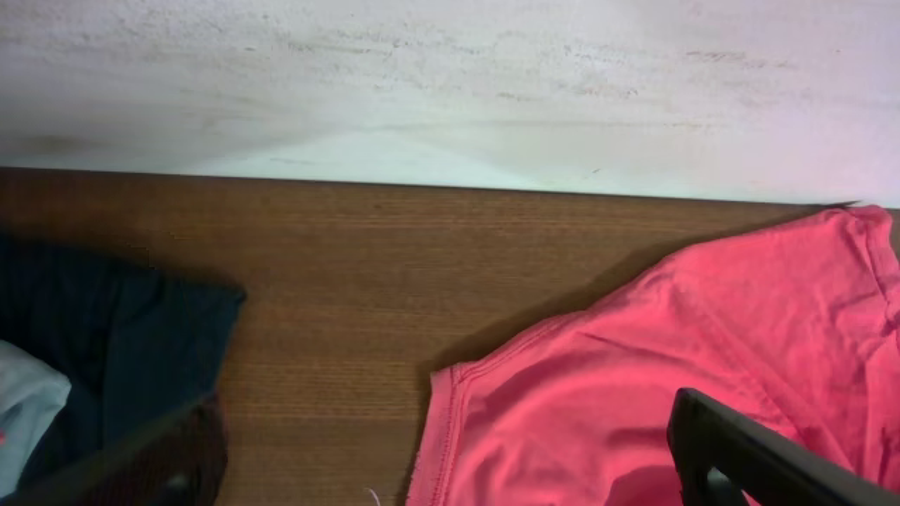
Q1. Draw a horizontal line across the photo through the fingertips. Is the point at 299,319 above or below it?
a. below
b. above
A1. b

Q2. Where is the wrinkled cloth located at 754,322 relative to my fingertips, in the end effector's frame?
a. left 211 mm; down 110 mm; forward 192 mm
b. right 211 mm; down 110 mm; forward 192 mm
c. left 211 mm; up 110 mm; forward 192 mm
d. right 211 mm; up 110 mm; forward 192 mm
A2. b

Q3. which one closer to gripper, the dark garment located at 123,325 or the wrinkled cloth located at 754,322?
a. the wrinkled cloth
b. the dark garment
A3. b

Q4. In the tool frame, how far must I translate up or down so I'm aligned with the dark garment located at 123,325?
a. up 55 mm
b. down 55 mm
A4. b

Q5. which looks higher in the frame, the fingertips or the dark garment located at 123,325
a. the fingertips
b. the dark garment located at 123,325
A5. b

